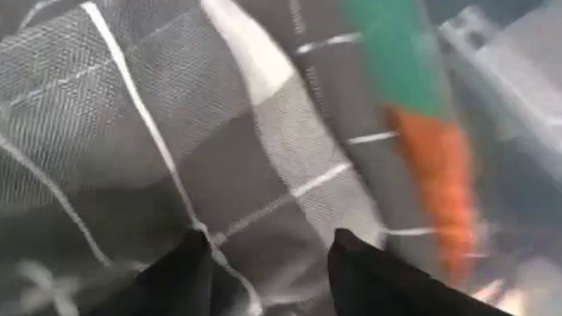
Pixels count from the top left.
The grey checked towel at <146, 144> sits 4.5cm from the gripper's fingertips.
